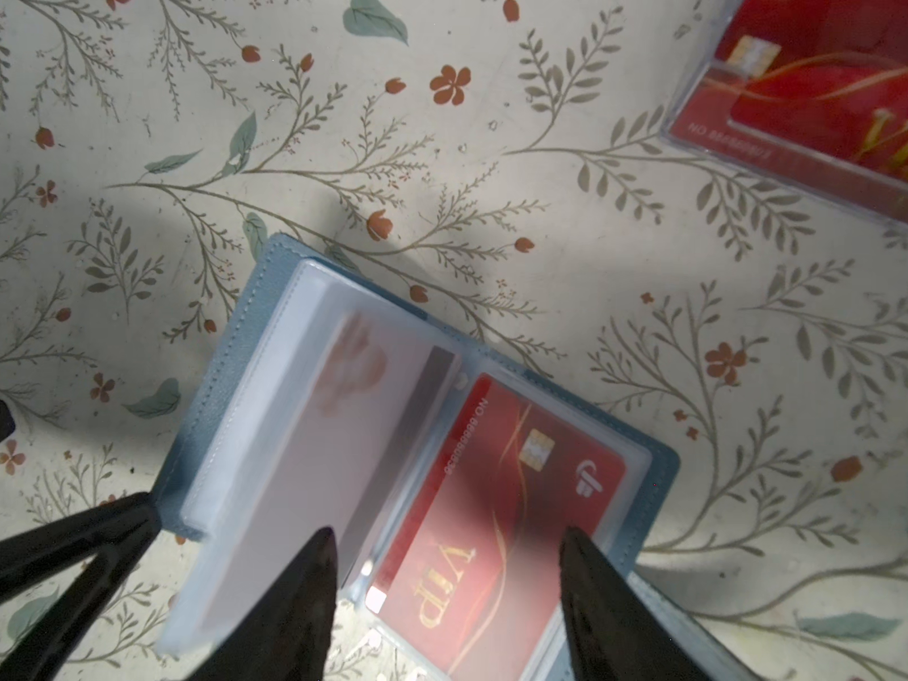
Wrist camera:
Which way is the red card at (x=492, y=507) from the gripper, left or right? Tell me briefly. Going by the photo, right.
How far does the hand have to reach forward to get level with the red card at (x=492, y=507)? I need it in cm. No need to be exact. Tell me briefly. 3 cm ahead.
